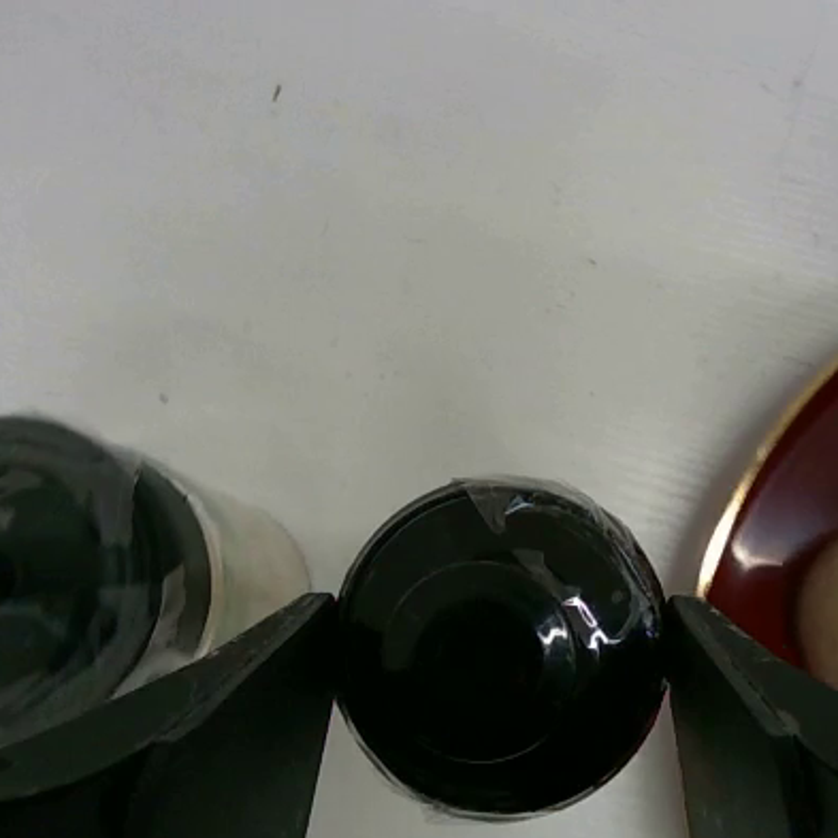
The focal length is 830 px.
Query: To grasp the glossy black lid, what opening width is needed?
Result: 50 millimeters
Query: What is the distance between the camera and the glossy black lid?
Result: 125 millimeters
